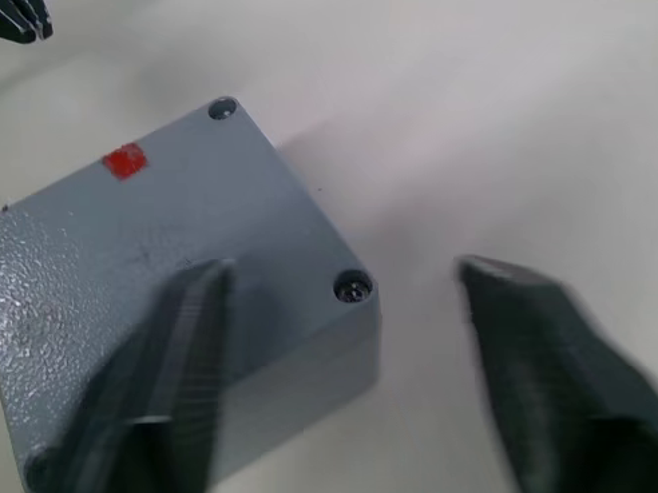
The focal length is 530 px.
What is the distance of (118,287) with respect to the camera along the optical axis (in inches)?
4.58

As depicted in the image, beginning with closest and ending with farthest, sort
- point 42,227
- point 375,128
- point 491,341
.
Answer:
1. point 491,341
2. point 42,227
3. point 375,128

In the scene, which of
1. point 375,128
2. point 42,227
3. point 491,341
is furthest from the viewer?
point 375,128

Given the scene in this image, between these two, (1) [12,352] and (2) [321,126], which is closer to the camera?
(1) [12,352]

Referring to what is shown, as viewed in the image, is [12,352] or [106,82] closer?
[12,352]

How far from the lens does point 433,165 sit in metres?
0.190

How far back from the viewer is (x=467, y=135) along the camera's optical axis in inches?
7.70

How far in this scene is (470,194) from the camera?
0.181 metres

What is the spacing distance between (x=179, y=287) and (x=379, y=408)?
6.7 centimetres

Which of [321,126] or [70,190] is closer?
[70,190]

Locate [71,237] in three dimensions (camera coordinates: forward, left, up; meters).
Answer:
(0.125, 0.063, 0.002)

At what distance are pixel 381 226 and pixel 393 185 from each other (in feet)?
0.060

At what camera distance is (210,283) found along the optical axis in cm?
10.4

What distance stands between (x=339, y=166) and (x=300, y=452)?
0.337 ft

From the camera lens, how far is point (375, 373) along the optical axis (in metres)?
0.138

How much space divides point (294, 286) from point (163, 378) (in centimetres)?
4.6

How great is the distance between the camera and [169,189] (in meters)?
0.129

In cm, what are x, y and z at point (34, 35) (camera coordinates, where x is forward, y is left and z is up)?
(12.6, 7.3, 5.3)

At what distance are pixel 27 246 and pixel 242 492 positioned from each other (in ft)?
0.270

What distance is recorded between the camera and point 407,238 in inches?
6.83

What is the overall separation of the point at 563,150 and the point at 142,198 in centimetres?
14.3

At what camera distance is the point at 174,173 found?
13.2 cm

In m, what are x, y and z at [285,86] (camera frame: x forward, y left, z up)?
(0.221, 0.019, 0.067)
